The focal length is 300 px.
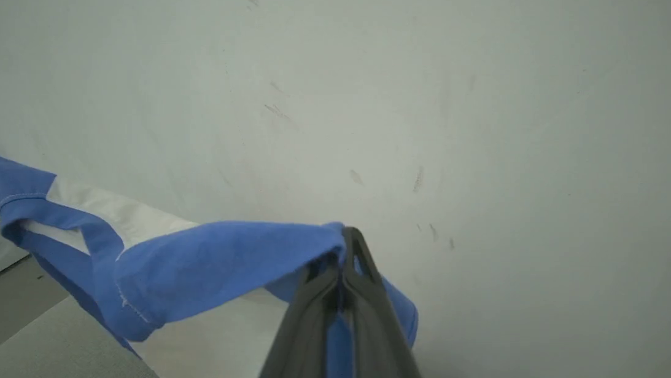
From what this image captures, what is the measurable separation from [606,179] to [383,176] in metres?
0.16

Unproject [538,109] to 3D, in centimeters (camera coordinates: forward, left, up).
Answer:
(20.0, -13.8, 5.4)

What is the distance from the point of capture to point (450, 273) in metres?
0.30

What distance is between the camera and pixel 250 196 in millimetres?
386

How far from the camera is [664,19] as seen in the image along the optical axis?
16.0cm

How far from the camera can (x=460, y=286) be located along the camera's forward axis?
0.31m

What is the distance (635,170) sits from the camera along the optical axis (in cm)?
19.0

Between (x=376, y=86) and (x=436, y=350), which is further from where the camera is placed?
(x=436, y=350)

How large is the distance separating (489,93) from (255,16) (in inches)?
7.93

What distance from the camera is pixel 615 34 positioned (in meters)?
0.17

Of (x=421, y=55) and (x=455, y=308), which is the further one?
(x=455, y=308)

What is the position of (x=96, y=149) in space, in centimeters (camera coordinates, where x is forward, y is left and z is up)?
(50.8, 40.2, 6.6)

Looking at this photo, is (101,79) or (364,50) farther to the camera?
(101,79)

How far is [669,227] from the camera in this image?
0.20 m

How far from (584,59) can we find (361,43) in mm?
147

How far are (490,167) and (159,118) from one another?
385mm

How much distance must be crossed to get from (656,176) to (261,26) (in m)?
0.32

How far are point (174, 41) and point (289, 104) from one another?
0.15 meters

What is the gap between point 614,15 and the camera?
0.17m

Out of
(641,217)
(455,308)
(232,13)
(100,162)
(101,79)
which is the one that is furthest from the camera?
(100,162)

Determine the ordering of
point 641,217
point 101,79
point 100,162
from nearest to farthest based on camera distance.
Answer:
point 641,217 → point 101,79 → point 100,162

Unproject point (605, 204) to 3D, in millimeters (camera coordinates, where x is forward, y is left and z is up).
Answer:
(209, -195, -11)

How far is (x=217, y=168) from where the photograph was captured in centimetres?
38.9
